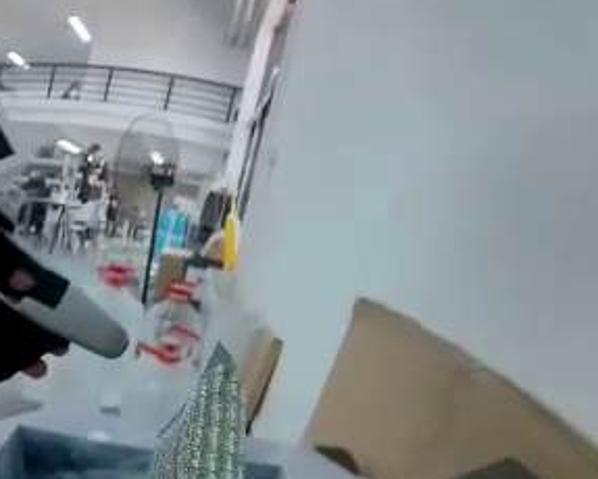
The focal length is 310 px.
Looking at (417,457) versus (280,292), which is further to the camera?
(280,292)

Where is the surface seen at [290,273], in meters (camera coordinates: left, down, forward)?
(0.025, 0.108, 1.040)

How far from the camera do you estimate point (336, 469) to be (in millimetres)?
340

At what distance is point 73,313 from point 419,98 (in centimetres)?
72.0

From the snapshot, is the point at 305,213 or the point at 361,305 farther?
the point at 305,213

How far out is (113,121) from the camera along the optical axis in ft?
15.99

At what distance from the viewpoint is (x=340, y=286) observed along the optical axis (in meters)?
0.71

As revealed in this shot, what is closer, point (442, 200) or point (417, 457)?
point (417, 457)

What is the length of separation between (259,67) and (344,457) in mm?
5550

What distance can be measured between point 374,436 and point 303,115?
4.799 feet

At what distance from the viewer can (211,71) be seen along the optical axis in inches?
208.32

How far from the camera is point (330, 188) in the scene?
98.1cm

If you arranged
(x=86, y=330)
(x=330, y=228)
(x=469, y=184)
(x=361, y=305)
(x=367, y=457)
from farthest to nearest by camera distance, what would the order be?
1. (x=330, y=228)
2. (x=361, y=305)
3. (x=469, y=184)
4. (x=367, y=457)
5. (x=86, y=330)

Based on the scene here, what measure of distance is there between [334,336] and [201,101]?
5567 millimetres

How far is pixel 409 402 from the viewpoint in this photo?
14.87 inches

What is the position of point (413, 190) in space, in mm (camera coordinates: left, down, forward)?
(-205, -93, 602)

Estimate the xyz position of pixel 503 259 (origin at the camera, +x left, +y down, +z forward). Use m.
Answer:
(-0.248, 0.010, 0.379)

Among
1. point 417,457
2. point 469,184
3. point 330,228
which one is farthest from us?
point 330,228

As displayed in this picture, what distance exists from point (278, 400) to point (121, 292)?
680 millimetres

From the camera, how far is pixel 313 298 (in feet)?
2.67

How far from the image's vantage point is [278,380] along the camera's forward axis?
32.68 inches

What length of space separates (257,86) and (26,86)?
3.96m

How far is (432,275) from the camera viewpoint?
1.569 feet
